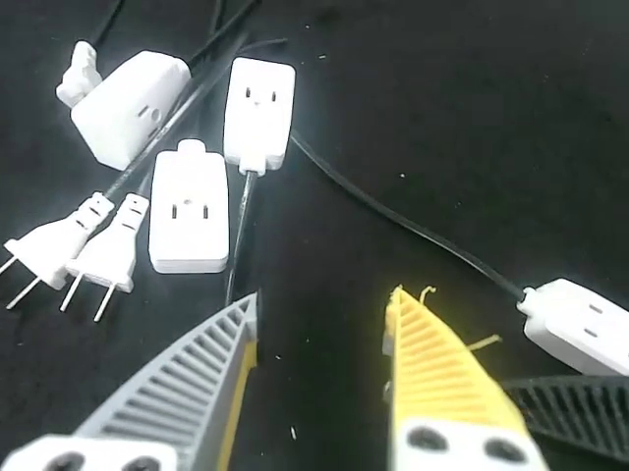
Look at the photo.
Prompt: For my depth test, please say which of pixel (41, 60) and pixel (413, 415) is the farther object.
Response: pixel (41, 60)

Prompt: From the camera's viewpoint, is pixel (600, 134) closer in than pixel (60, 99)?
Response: no

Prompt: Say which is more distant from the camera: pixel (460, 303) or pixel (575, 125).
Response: pixel (575, 125)

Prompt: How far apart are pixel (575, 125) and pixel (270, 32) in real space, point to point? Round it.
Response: approximately 19 cm

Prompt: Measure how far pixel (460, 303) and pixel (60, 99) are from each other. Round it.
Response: approximately 21 cm

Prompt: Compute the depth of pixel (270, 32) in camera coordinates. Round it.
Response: approximately 26 cm

